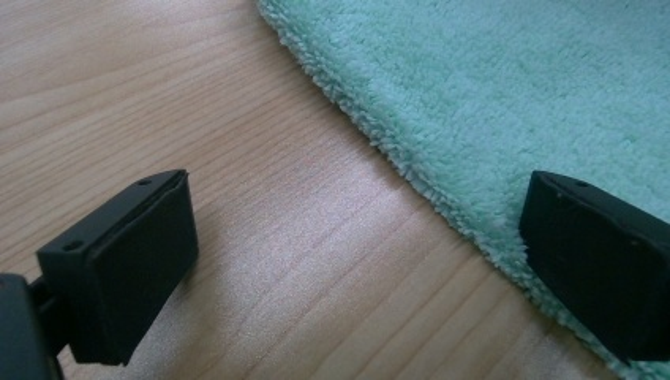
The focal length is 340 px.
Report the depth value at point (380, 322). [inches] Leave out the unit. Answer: 3.5
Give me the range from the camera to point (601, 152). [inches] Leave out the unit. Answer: 3.9
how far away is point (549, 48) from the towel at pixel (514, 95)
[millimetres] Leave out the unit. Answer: 29
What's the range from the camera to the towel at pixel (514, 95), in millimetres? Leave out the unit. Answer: 105
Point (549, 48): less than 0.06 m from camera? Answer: No
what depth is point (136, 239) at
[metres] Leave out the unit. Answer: 0.064
